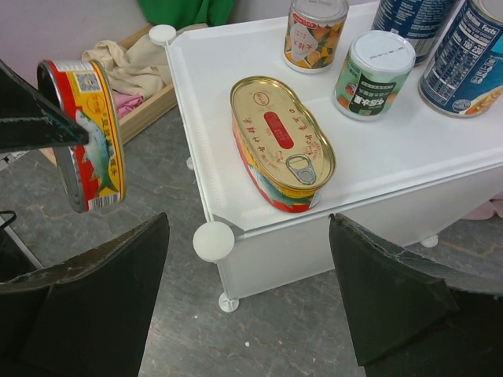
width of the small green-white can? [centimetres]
6.3 cm
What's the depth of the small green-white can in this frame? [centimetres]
29.3 cm
